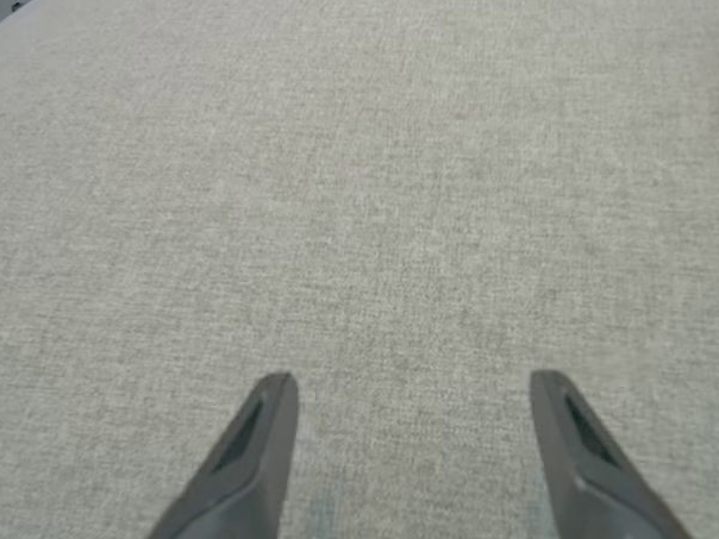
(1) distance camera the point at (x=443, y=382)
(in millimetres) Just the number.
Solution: 135
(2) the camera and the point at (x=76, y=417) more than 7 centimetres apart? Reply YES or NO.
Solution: YES.
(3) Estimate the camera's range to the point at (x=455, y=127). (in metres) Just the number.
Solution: 0.192
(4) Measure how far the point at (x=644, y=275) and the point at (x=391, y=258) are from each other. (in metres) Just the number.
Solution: 0.066
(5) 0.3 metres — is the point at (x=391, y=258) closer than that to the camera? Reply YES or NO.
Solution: YES.
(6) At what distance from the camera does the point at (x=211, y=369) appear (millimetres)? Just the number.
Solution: 147
